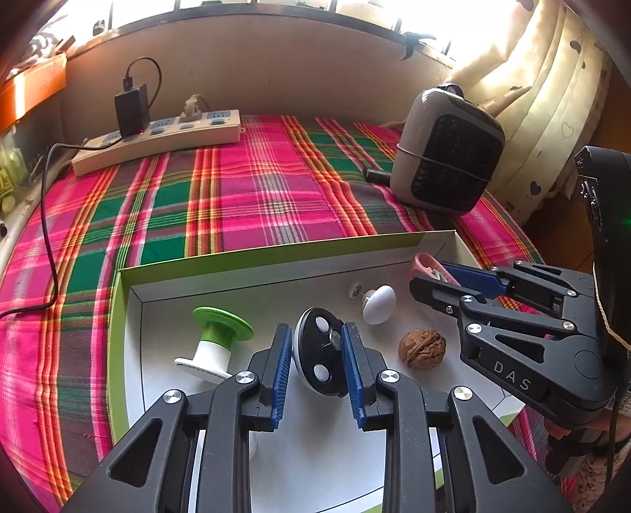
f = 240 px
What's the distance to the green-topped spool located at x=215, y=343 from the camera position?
10.1 cm

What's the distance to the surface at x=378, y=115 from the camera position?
42.1 cm

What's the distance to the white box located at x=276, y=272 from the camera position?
14.5 cm

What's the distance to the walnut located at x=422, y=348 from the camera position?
12.1 cm

